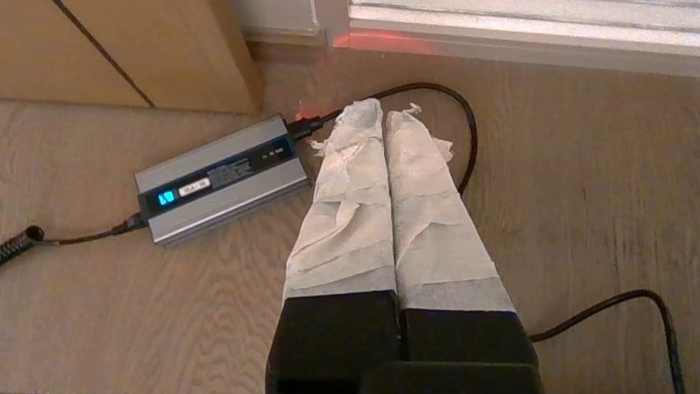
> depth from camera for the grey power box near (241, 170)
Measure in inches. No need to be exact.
I'd say 28 in.
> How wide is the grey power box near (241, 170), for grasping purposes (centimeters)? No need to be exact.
Approximately 11 cm.
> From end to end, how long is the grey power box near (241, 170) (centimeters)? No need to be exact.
Somewhere around 22 cm.
